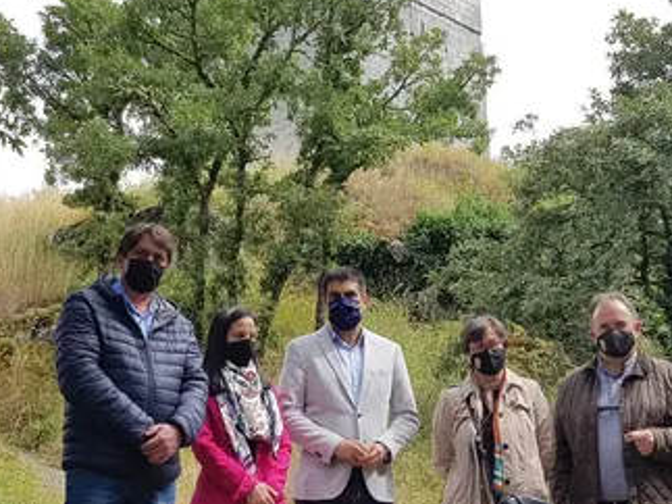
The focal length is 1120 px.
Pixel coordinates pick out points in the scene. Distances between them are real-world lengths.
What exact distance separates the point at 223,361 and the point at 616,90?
11688 millimetres

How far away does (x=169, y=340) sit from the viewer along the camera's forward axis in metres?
4.20

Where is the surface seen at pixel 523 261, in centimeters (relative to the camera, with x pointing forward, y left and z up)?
(1430, -242, -12)

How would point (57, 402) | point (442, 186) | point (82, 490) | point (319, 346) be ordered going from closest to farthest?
point (82, 490) < point (319, 346) < point (57, 402) < point (442, 186)

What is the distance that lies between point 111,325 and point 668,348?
40.5 ft

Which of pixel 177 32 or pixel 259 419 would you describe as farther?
pixel 177 32

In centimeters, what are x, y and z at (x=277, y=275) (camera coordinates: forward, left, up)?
(1628, 84, -35)

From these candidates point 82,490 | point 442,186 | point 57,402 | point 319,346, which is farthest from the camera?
point 442,186

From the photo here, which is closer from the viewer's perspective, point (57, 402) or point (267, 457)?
point (267, 457)

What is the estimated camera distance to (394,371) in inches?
187

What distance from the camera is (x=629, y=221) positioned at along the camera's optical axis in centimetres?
1317

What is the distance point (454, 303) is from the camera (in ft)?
65.9

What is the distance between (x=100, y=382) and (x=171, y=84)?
1171cm

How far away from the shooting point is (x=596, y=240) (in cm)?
1342

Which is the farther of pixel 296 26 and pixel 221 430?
pixel 296 26

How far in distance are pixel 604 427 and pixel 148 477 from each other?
1845 millimetres

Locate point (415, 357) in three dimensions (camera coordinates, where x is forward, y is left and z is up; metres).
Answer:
(17.21, -1.23, -1.63)

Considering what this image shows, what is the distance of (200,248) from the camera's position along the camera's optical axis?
15.7 m

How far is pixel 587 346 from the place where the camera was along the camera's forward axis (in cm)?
1338

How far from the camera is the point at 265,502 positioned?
14.0ft

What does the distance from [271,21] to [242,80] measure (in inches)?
42.4

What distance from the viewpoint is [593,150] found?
1323 centimetres

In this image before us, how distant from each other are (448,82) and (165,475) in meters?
13.8
